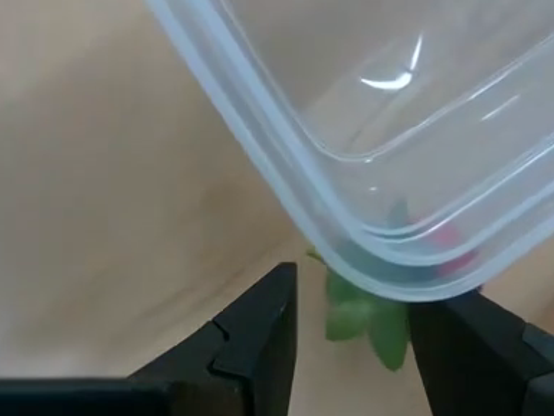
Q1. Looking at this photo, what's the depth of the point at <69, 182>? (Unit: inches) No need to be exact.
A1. 5

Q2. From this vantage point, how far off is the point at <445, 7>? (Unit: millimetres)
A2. 134

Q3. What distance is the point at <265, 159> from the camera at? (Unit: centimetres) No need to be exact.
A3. 13

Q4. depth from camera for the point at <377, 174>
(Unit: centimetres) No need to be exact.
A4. 14

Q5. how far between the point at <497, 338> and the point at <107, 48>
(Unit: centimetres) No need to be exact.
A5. 11

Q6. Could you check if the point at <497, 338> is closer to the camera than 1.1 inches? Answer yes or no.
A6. No.

